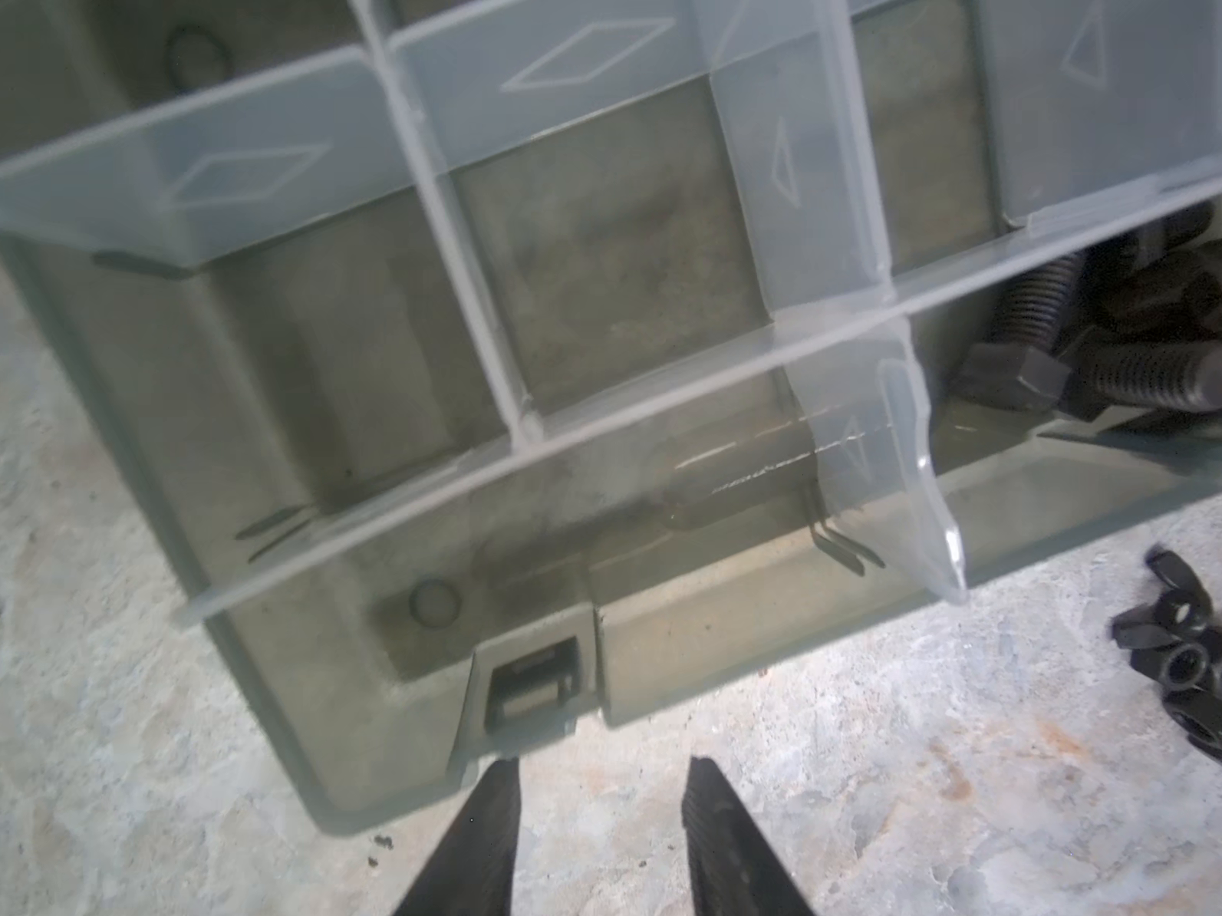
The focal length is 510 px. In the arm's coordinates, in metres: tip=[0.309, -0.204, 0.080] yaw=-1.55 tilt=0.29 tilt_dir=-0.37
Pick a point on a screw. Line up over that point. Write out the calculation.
Screw: pixel (1184, 375)
Where the gripper would land: (586, 622)
Offset right in the picture ≈ 0.142 m
Offset up in the picture ≈ 0.066 m
Picture right, in the arm's axes = (cos(yaw), sin(yaw)) = (cos(-1.55), sin(-1.55)) = (0.021, -1.000)
Picture up, in the arm's axes = (-sin(yaw), cos(yaw)) = (1.000, 0.021)
Move = offset right × picture right + offset up × picture up = 0.142 × (0.021, -1.000) + 0.066 × (1.000, 0.021) = (0.069, -0.141) m
Target = tip + move = (0.309, -0.204) + (0.069, -0.141) = (0.378, -0.345) m
Length of the move = √(0.069² + (-0.141)²) = 0.157 m
Lined up already (within 0.02 m)? 0.157 ≥ 0.02, so no
